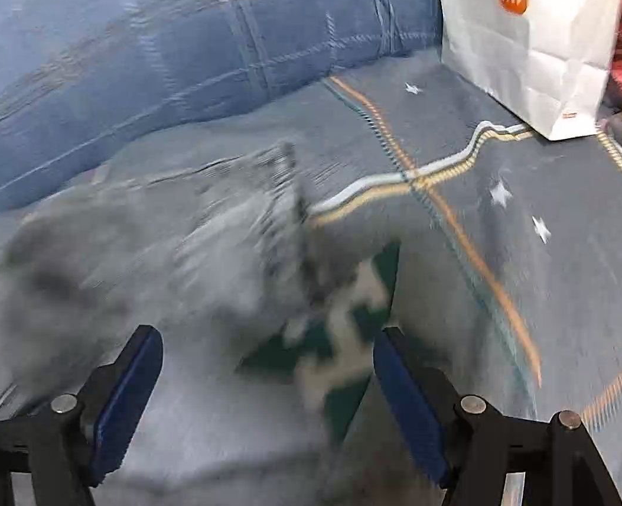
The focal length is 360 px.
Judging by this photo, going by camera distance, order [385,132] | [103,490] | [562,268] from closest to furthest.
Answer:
[103,490], [562,268], [385,132]

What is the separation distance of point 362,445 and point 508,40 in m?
0.314

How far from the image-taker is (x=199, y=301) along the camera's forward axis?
212mm

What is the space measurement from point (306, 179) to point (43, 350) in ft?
0.722

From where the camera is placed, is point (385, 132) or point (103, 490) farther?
point (385, 132)

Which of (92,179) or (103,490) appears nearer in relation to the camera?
(103,490)

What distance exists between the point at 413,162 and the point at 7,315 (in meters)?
0.328

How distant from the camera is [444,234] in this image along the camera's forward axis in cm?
22.4

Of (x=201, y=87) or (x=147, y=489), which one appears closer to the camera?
(x=147, y=489)

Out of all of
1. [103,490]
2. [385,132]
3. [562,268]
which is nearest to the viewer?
[103,490]

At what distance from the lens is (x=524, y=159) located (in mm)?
248

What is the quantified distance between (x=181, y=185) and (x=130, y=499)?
0.719ft

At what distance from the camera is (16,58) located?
0.219 m

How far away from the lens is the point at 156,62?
0.862ft

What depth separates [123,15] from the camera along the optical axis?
0.231 meters

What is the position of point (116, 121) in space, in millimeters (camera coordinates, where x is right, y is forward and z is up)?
(-183, 293, 125)

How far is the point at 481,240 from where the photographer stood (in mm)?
220

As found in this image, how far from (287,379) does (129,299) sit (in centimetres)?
11.6

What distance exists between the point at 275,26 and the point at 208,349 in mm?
260

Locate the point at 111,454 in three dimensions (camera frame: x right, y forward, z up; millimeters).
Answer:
(-43, 64, -47)

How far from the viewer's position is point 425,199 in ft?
0.774

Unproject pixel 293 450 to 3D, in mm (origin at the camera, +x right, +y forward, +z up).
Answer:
(-6, 169, -103)

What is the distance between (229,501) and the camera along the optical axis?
0.155 metres
